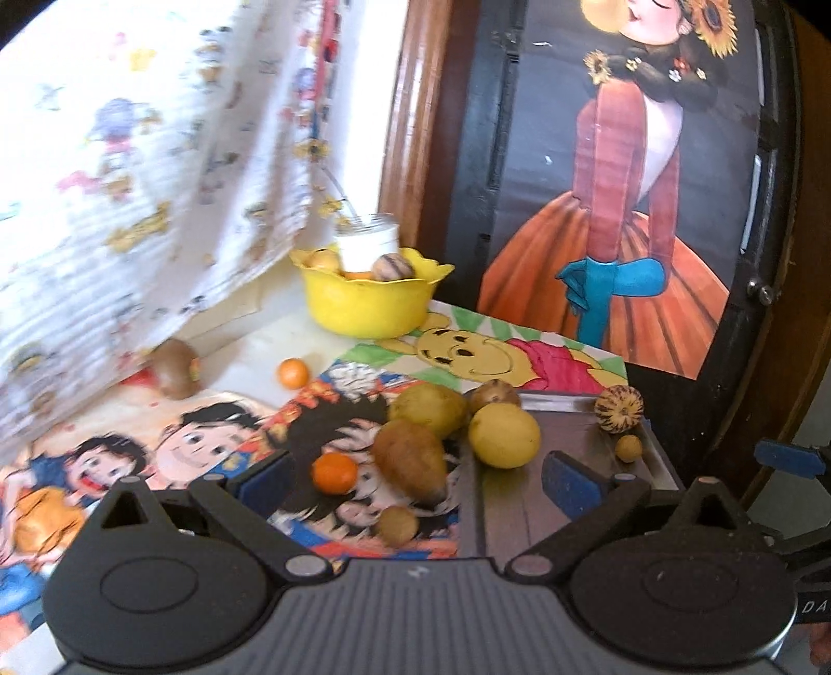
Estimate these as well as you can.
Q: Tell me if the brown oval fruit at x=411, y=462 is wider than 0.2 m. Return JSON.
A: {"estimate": false}
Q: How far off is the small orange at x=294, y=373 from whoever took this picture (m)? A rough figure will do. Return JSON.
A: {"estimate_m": 0.38}
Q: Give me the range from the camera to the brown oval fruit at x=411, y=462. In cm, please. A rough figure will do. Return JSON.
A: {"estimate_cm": 26}
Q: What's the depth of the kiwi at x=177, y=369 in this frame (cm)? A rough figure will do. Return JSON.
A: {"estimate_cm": 32}
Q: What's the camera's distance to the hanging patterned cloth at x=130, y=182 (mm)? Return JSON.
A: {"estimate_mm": 213}
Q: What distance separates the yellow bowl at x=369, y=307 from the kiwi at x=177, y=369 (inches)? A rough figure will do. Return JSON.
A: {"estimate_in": 9}
